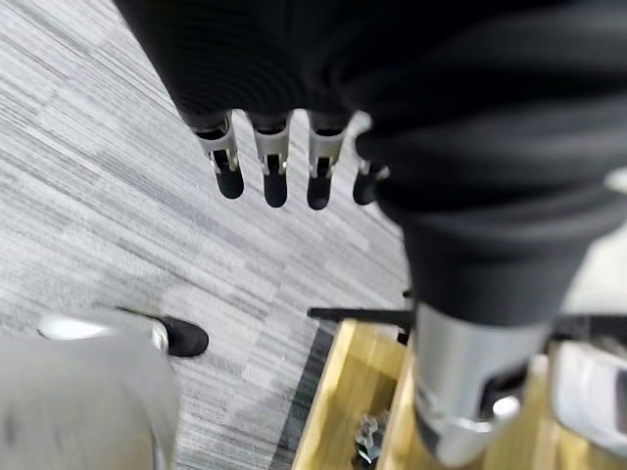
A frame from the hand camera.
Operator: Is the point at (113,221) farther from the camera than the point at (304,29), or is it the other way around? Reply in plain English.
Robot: Between the point at (113,221) and the point at (304,29), the one lying at greater depth is the point at (113,221).
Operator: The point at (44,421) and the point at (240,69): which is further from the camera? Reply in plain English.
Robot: Of the pair the point at (44,421) and the point at (240,69), the one farther out is the point at (44,421).
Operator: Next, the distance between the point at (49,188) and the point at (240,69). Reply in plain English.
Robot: The segment joining the point at (49,188) and the point at (240,69) has a length of 23.5 inches.
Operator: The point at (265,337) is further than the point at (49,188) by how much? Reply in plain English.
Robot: Taking the point at (49,188) as the reference, the point at (265,337) is farther away by 5.7 inches.
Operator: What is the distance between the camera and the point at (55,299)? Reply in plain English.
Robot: From the lens, the point at (55,299) is about 18.6 inches away.
